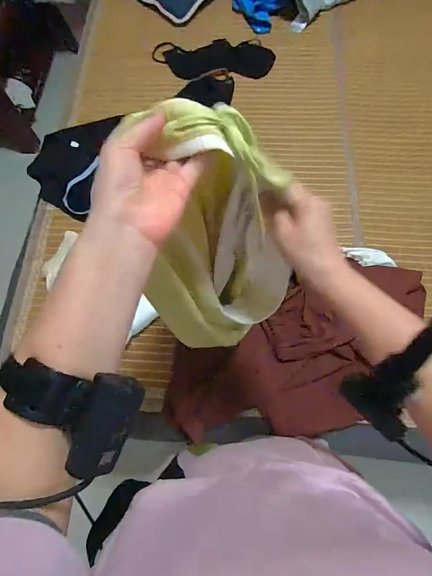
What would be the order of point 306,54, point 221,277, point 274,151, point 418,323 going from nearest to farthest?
point 418,323
point 221,277
point 306,54
point 274,151

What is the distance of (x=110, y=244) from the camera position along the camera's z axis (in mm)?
265

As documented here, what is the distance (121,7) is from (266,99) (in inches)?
22.01

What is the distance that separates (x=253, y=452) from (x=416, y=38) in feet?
4.940

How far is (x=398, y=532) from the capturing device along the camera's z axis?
0.913ft

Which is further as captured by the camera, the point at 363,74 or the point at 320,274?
the point at 363,74

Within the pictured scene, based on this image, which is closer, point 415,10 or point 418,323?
point 418,323

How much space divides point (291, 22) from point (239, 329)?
1040mm

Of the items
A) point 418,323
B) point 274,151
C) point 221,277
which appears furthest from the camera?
point 274,151

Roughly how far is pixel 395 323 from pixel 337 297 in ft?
0.197

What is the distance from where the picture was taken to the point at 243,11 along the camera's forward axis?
1.134 meters

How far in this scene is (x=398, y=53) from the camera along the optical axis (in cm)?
130.7

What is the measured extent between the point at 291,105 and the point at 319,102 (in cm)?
9.3

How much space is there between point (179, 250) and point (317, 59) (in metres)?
1.038

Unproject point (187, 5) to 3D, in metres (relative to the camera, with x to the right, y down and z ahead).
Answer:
(-0.096, -0.941, 1.194)

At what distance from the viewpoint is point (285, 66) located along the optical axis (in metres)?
1.166

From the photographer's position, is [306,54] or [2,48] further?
[2,48]

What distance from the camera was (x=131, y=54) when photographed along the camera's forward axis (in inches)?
48.18

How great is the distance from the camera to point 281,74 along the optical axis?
1183mm

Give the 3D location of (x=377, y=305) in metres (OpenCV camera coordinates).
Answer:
(0.161, 0.017, 0.359)

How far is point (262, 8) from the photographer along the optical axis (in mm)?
1102

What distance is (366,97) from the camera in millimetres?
1314

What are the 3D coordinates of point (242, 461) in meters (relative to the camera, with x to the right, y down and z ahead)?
(0.029, 0.186, 0.385)
